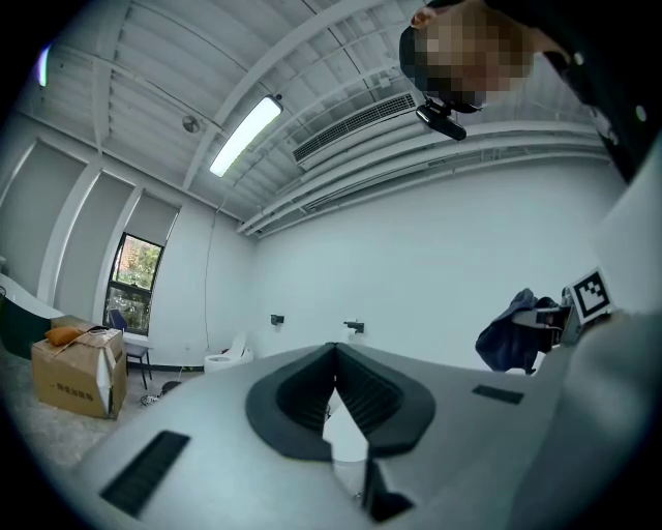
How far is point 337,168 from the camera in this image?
139.1 centimetres

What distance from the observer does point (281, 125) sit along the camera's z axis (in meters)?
1.04

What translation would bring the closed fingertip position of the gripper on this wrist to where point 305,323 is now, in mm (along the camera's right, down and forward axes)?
(-317, 608, 1639)

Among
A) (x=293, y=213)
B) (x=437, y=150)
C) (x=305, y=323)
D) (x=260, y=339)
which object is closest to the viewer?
(x=437, y=150)

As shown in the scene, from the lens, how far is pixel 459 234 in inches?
43.58

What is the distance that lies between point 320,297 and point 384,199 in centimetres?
131.9

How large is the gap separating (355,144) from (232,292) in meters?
2.79

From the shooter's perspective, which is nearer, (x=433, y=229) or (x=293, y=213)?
(x=433, y=229)

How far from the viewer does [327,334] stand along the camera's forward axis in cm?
155.3

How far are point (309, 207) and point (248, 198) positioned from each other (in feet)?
3.72

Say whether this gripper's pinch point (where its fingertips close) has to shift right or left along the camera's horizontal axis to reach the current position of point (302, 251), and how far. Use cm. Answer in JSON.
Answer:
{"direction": "left", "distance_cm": 41.5}

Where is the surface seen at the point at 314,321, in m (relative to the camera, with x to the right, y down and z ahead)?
(-0.192, 0.609, 1.683)

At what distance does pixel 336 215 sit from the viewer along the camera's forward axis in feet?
6.38

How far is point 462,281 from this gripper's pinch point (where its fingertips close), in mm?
1367

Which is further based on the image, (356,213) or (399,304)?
(356,213)

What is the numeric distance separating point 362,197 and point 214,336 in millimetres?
2980

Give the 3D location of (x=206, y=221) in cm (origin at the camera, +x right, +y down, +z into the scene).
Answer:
(-213.3, -77.8, 218.1)

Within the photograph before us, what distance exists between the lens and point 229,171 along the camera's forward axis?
68.22 inches

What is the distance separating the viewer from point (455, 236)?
112.6 cm

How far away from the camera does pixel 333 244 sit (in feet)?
6.02

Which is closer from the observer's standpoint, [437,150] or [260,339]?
[437,150]

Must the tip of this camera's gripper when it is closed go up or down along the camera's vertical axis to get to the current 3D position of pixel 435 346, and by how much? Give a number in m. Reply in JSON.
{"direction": "down", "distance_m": 0.561}

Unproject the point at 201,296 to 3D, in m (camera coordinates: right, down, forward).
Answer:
(-2.050, 0.466, 2.010)

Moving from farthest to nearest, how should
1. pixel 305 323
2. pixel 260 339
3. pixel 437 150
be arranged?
pixel 260 339, pixel 305 323, pixel 437 150

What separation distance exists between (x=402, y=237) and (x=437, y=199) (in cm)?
52.9

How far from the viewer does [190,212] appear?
1959 millimetres

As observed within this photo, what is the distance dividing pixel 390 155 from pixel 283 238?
1.88 m
